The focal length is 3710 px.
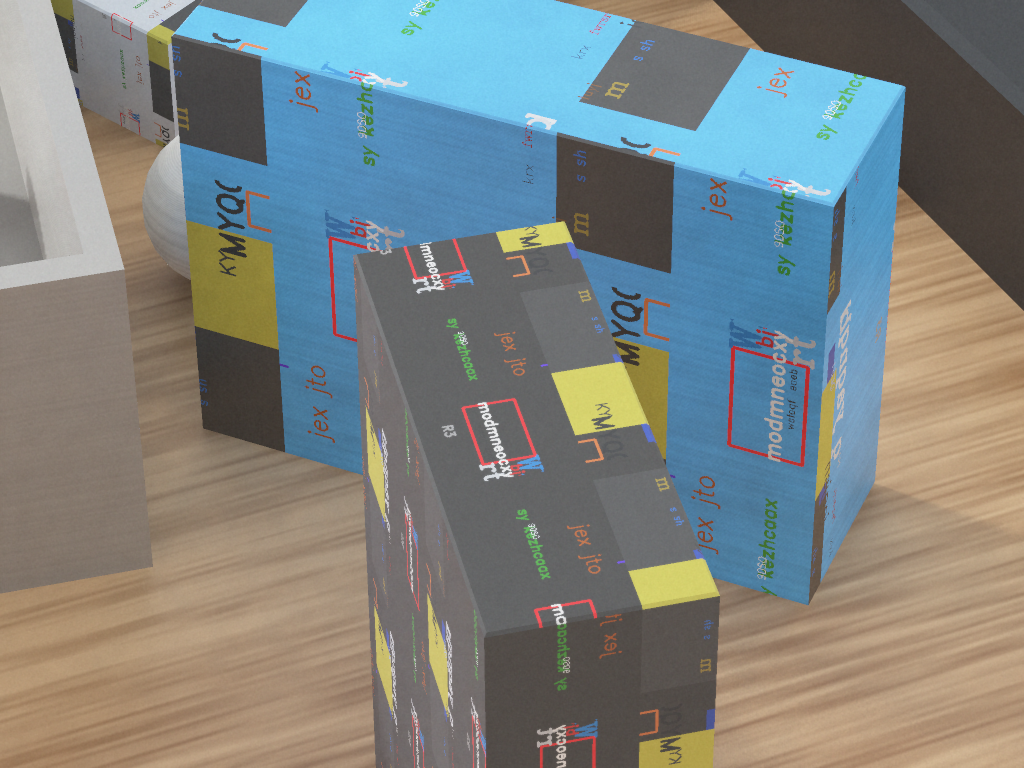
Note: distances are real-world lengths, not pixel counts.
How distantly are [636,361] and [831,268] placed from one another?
0.08 metres

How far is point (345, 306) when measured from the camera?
1.15 metres

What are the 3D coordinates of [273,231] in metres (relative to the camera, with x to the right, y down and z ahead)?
(-0.073, -0.047, 1.142)

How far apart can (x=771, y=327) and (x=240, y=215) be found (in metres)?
0.17

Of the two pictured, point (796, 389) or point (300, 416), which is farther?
point (300, 416)

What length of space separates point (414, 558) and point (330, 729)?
7.15 inches

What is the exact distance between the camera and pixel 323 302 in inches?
45.38

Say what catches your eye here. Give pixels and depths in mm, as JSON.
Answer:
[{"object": "box", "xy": [653, 192], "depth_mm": 1069}]

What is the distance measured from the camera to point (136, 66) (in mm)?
1311

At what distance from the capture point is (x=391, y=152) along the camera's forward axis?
110.2 cm

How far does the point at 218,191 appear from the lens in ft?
3.75

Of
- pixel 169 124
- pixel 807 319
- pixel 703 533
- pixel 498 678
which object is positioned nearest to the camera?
pixel 498 678

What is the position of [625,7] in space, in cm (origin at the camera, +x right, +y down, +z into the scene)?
(4.3, -14.1, 139.1)

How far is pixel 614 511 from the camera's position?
0.88 meters

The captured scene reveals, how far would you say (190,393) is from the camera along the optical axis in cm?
122.6

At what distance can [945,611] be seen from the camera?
45.13 inches

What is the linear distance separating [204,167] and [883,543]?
9.58 inches

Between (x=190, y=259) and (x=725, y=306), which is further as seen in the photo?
(x=190, y=259)
